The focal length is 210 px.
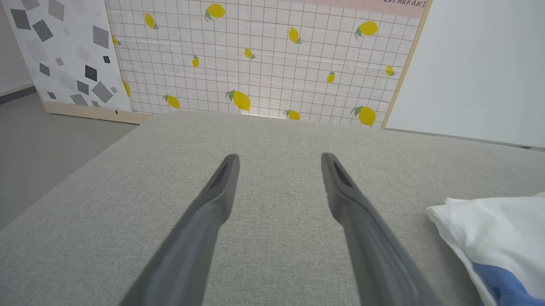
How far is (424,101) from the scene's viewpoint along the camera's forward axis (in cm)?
105.8

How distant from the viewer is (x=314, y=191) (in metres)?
0.268

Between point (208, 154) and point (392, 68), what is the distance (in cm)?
85.0

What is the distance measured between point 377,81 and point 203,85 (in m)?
0.763

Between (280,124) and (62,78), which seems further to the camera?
(62,78)

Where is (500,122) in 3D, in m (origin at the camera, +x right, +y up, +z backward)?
(1.248, 0.121, -1.081)

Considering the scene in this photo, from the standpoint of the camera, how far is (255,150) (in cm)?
33.9

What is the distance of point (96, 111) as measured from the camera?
106.3 cm

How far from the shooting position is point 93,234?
8.08 inches

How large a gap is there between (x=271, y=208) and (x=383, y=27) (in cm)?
85.0

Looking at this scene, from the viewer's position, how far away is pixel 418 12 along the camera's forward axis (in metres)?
0.737

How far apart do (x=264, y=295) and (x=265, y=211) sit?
0.084 m

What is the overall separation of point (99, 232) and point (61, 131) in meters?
1.196

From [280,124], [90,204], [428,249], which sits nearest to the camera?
[428,249]

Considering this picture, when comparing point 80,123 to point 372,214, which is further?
point 80,123

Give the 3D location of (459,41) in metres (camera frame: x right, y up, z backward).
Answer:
(0.840, 0.467, -0.902)

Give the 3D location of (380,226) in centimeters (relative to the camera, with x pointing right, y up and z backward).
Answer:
(3.4, -2.6, -6.5)

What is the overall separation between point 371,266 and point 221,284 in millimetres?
165

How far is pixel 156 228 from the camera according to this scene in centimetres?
21.5

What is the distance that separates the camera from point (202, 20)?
801mm

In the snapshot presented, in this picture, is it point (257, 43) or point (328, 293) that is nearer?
point (328, 293)

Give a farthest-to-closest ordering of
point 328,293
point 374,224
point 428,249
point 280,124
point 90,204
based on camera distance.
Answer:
point 280,124
point 90,204
point 428,249
point 328,293
point 374,224

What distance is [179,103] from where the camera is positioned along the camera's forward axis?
999mm
